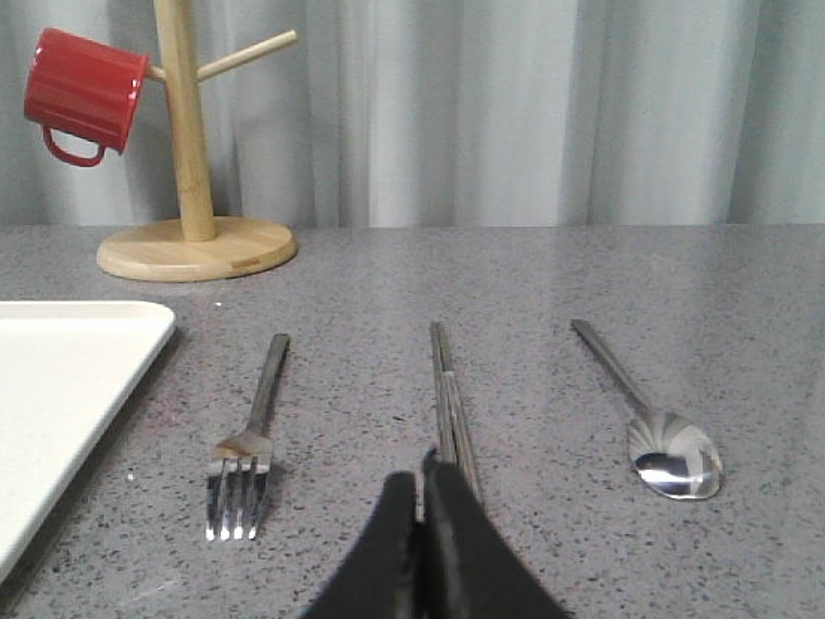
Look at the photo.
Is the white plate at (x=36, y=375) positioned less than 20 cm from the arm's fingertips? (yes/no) no
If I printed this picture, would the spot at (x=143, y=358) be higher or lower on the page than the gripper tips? higher
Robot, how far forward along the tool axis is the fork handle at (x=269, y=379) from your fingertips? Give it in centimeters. 24.5 cm
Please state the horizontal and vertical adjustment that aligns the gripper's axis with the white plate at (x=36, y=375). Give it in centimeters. 19.9 cm to the left and 9.0 cm down
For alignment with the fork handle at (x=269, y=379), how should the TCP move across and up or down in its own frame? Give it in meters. 0.078 m to the left and 0.090 m down
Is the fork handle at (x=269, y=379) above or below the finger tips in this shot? above
